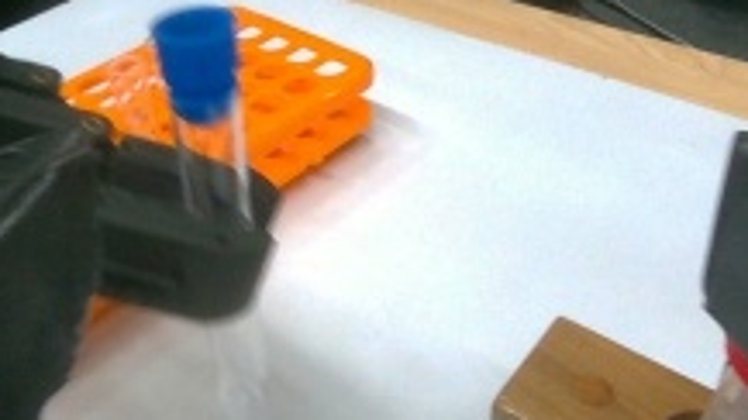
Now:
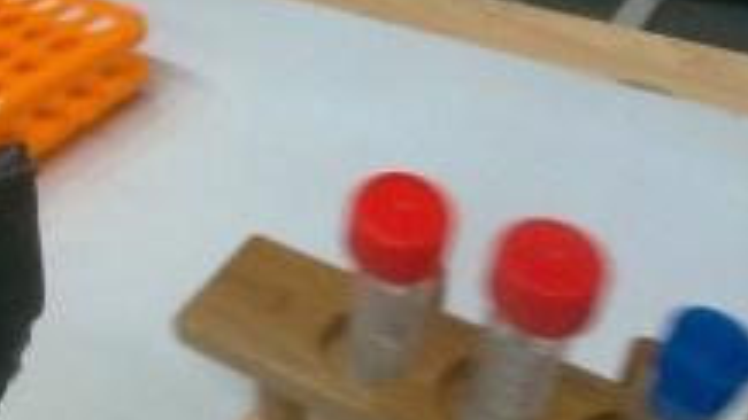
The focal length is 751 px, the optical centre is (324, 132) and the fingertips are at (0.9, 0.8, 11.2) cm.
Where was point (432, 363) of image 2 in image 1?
out of view
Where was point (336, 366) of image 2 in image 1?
out of view
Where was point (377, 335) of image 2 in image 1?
out of view
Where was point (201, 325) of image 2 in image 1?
[522, 411]
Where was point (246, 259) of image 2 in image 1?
[557, 343]
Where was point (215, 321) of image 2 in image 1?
[537, 409]
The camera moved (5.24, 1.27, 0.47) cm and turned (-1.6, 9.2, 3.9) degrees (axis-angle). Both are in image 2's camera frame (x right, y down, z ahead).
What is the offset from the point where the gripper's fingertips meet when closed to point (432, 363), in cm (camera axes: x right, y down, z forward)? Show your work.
In image 1: out of view, so can't triangulate
Estimated depth ≈ 16.8 cm
Right of the camera = (x − centre x) × depth / focal length = (432 − 324) × 16.8 / 751 = 2.4 cm
Down from the camera = (y − centre y) × depth / focal length = (363 − 132) × 16.8 / 751 = 5.2 cm
From the fingertips = (right, down, depth) − fingertips = (2.4, 5.2, 16.8) − (0.9, 0.8, 11.2) = (1.5, 4.4, 5.6) cm
Would closing now pinch that exact spot? no
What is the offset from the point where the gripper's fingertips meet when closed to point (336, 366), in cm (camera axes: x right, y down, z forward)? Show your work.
In image 1: out of view, so can't triangulate
Estimated depth ≈ 17.1 cm
Right of the camera = (x − centre x) × depth / focal length = (336 − 324) × 17.1 / 751 = 0.3 cm
Down from the camera = (y − centre y) × depth / focal length = (366 − 132) × 17.1 / 751 = 5.3 cm
From the fingertips = (right, down, depth) − fingertips = (0.3, 5.3, 17.1) − (0.9, 0.8, 11.2) = (-0.6, 4.5, 5.9) cm
Would closing now pinch that exact spot? no
